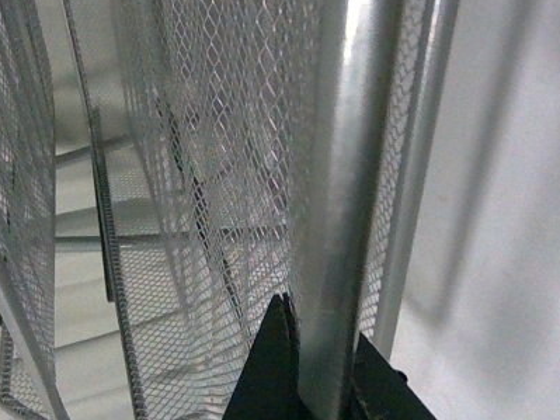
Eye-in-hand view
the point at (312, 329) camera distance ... 7.6 cm
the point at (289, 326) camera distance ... 8.7 cm
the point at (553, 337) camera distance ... 16.1 cm
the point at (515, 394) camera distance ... 18.2 cm
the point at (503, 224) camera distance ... 16.7 cm
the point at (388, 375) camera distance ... 7.9 cm
